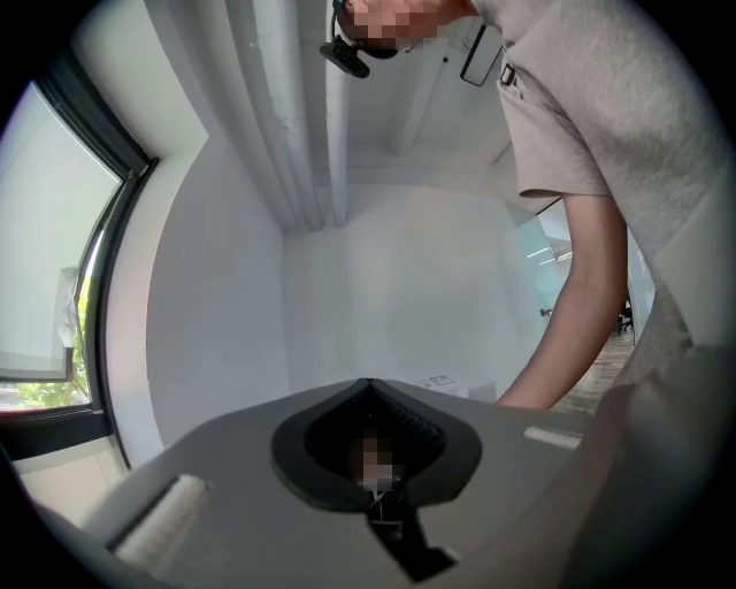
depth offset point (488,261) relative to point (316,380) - 255 mm.
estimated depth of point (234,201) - 590 mm.
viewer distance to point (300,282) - 1244 mm.
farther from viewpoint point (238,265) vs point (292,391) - Point (292,391).
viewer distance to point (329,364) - 1153 mm.
